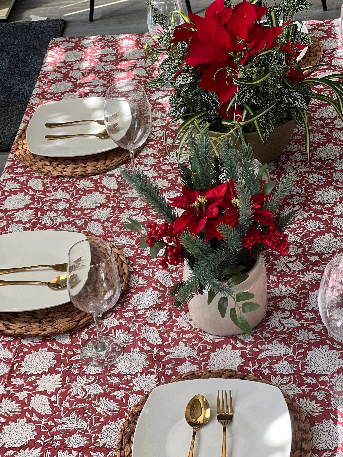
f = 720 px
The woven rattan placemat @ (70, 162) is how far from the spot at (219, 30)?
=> 0.53 metres.
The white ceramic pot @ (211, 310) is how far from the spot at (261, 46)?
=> 0.60 metres.
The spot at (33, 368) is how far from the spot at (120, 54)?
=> 1.20 metres.
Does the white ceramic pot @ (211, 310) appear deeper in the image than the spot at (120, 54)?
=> No.
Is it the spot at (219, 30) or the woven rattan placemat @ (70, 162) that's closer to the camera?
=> The spot at (219, 30).
